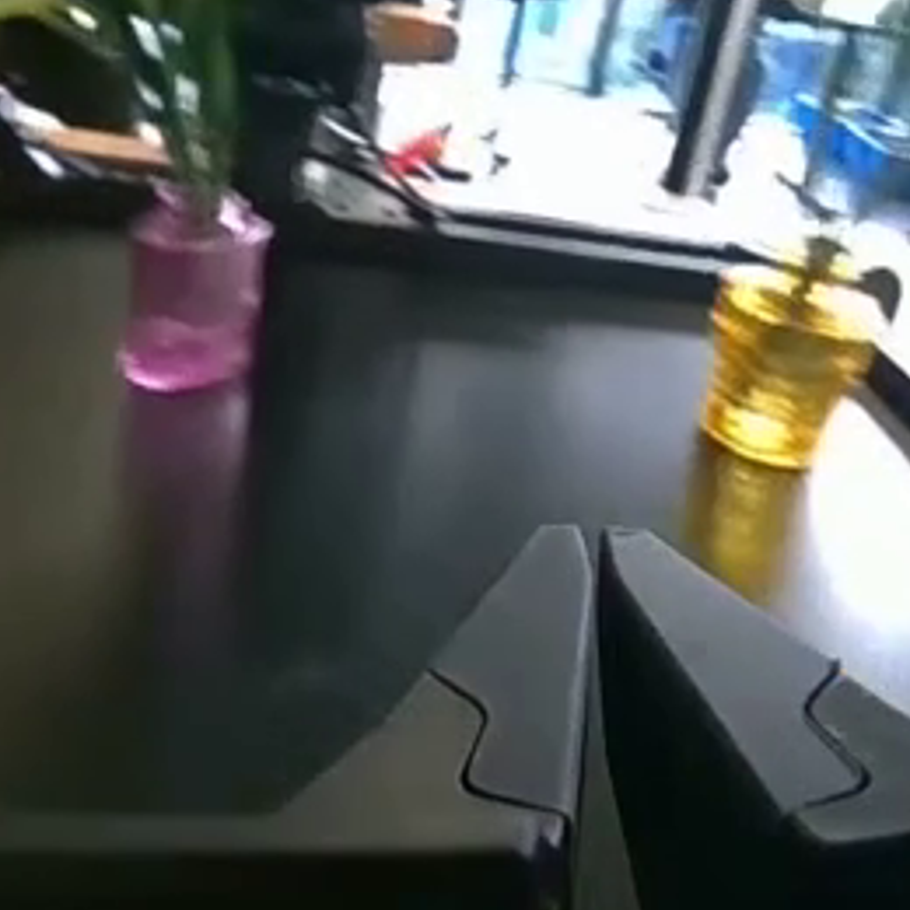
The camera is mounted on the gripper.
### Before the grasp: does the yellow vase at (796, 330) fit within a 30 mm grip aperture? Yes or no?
no

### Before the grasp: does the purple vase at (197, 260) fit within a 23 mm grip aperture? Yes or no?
no

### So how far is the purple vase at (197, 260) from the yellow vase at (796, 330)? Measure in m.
0.267 m

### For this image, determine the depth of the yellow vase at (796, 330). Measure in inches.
20.4 in

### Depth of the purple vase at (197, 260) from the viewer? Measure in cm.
47.7 cm

